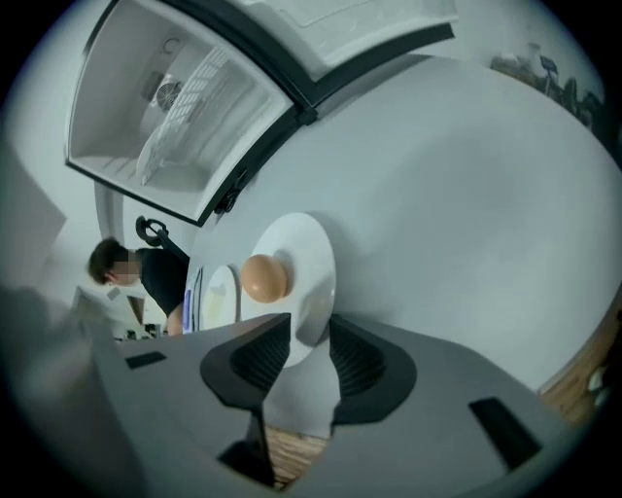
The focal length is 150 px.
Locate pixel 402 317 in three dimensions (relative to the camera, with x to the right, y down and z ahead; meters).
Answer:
(0.063, 0.049, 0.084)

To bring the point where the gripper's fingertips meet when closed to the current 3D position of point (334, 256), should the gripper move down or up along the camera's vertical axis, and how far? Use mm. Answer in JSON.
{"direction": "up", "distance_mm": 43}

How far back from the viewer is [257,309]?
15.8 centimetres

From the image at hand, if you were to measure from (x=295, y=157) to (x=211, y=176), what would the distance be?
1.121 feet

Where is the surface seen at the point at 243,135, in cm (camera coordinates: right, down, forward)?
(-17.6, -28.9, 31.5)

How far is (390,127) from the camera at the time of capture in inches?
5.14

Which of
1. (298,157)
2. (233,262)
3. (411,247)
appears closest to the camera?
(411,247)

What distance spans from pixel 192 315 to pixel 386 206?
1.501ft

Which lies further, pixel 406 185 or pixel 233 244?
pixel 233 244

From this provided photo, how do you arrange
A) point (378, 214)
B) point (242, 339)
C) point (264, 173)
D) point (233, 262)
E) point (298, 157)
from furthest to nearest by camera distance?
point (264, 173), point (233, 262), point (298, 157), point (378, 214), point (242, 339)

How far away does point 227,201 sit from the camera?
0.350 m

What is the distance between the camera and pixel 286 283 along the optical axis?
0.457ft

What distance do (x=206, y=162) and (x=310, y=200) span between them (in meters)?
0.482

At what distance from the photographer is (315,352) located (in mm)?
109

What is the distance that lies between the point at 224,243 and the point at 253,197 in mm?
125

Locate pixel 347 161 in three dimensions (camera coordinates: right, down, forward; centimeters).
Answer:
(4.4, -9.7, 15.5)

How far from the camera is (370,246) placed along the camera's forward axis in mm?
113

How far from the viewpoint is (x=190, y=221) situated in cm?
34.5

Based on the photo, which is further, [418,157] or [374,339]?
[418,157]

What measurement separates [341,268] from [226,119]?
52.1cm

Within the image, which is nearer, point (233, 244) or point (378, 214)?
point (378, 214)

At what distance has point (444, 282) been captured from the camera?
0.074m

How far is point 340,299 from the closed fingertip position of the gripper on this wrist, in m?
0.034

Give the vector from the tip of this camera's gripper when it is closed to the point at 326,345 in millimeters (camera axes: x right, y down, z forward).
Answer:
(20, 29, -1)

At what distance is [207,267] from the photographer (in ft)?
1.148

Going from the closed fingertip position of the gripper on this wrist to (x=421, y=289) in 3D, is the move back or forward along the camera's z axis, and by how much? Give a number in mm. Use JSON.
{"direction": "back", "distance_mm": 24}

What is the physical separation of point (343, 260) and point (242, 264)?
0.177m
